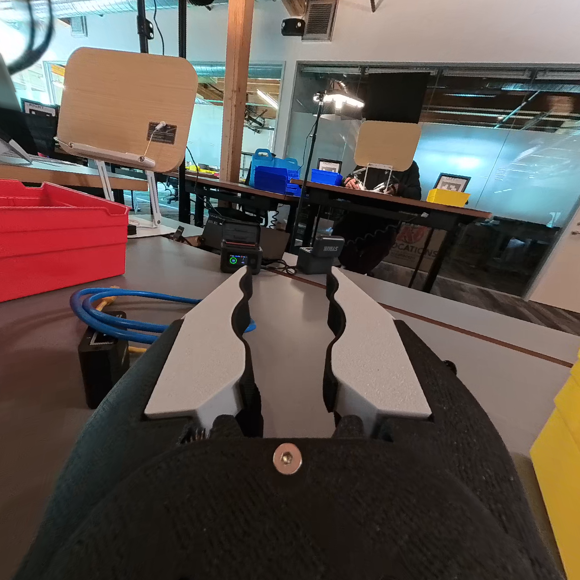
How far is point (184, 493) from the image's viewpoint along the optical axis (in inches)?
1.79

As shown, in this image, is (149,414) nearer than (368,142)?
Yes

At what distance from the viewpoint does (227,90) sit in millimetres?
2560

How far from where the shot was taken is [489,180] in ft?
9.856

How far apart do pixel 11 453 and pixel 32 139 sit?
2441mm

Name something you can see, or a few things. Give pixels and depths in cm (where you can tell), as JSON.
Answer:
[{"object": "blue cord", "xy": [134, 324]}, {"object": "wooden book stand", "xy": [125, 110], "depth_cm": 54.5}, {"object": "yellow bin", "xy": [562, 445], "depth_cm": 16.5}, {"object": "red bin", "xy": [59, 238], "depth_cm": 28.3}, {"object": "switch", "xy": [102, 361], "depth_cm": 16.3}, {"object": "yellow cord", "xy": [108, 301]}]

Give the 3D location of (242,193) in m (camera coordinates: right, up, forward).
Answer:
(-0.379, 0.774, 1.952)

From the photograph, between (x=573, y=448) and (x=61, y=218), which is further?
(x=61, y=218)

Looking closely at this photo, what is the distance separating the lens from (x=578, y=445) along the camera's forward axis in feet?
0.494

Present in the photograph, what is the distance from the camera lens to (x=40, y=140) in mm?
1805

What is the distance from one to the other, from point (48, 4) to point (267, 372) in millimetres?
5977

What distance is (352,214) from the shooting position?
74.37 inches

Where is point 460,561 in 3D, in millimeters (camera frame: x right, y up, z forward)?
(27, -42, 38)

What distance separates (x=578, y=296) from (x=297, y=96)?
4.535 m

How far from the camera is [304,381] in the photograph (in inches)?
9.32

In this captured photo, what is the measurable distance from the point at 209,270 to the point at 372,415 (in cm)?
43.2

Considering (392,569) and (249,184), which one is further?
(249,184)

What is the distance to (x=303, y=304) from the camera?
39.0cm
